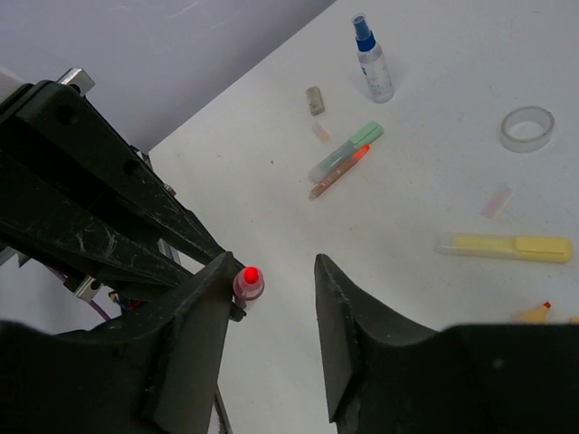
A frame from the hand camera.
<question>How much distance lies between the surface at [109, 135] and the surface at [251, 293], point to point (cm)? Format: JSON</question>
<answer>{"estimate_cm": 9.6}</answer>
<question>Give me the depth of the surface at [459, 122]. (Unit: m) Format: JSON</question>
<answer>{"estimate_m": 0.448}</answer>
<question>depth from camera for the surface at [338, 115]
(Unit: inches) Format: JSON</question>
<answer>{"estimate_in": 21.5}</answer>
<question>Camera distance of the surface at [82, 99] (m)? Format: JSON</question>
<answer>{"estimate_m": 0.147}</answer>
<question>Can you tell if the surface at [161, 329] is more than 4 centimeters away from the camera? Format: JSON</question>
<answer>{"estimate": true}</answer>
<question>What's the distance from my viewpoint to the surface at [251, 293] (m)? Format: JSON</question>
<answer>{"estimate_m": 0.122}</answer>
